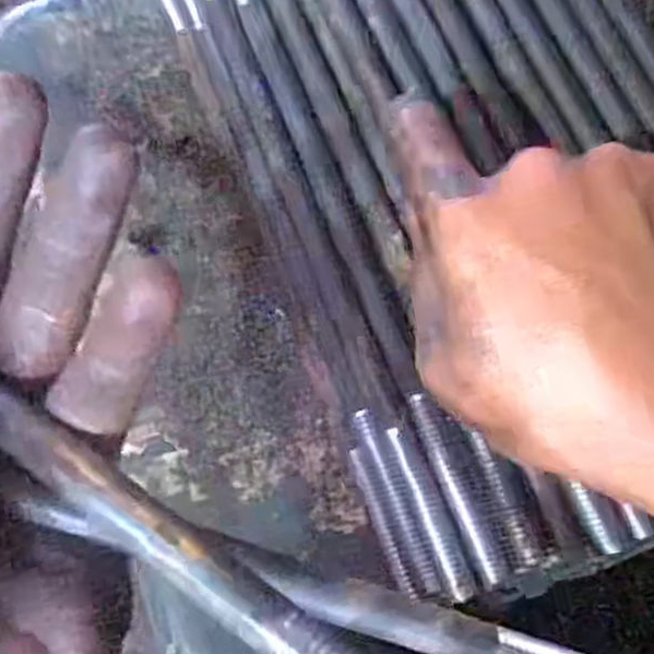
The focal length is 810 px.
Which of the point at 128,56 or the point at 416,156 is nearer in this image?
the point at 416,156

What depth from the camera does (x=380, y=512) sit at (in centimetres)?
28.0

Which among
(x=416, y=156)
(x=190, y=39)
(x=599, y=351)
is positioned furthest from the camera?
(x=190, y=39)

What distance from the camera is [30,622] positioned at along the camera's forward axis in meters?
0.162

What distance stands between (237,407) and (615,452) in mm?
150

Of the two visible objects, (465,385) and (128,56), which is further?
(128,56)

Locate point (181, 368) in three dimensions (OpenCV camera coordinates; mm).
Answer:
(-56, 17, 320)

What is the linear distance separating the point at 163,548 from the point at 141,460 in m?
0.146

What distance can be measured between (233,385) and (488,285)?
0.430 ft

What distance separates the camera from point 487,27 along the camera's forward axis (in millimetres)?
317

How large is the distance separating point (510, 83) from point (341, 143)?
0.067 metres

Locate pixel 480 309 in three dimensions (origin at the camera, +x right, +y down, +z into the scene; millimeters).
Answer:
(43, -4, 222)

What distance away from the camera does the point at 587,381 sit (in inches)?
8.44

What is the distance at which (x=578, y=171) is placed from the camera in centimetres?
22.1

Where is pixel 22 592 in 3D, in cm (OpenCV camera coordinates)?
(-6.1, 5.4, 16.5)

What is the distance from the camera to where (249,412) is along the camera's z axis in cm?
31.3

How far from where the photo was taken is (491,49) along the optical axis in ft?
1.029

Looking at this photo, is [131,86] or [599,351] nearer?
[599,351]

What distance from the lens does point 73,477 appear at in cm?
17.1

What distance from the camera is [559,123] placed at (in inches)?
11.78

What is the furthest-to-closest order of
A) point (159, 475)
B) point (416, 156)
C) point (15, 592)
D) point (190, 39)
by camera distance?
point (190, 39), point (159, 475), point (416, 156), point (15, 592)

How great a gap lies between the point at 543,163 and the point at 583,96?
0.320 ft

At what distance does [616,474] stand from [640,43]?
0.181 metres
